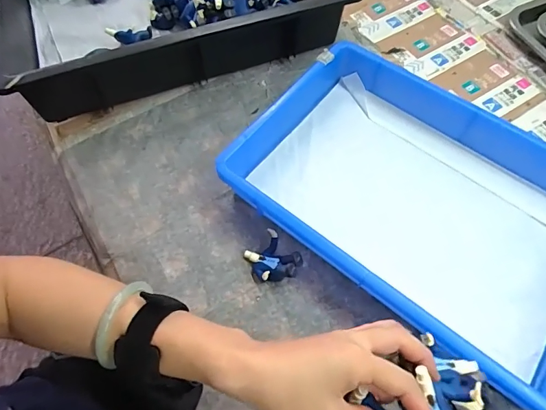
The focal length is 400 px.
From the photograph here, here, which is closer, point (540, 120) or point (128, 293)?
point (128, 293)

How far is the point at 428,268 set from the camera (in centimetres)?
45.3

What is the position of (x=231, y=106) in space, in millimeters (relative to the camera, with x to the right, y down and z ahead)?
(-55, -132, 525)

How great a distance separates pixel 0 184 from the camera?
1.403 metres

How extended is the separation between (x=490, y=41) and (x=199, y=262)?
0.527m

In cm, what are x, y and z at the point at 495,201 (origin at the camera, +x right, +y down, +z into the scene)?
(25.3, -0.6, 46.5)

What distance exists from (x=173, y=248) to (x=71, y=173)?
166mm

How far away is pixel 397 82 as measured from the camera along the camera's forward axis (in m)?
0.486

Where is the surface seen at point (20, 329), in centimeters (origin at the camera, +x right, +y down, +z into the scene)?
(-19.4, 9.5, 31.7)

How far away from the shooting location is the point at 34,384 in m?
0.454

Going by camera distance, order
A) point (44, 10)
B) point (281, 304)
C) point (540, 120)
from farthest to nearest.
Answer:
point (44, 10), point (540, 120), point (281, 304)

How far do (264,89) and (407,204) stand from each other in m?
0.241

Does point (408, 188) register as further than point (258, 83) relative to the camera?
No

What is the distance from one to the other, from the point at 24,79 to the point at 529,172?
56.8cm

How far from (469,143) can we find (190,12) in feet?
1.319

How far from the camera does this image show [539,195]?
1.500ft

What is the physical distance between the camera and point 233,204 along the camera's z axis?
45.9 cm

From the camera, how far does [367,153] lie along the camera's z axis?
492mm

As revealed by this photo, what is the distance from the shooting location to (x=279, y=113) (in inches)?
18.25

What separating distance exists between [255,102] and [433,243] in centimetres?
27.7

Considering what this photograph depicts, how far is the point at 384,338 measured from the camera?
0.295 m

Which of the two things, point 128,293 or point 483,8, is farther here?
point 483,8

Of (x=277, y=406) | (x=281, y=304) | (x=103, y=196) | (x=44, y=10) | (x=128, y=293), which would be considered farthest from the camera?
(x=44, y=10)
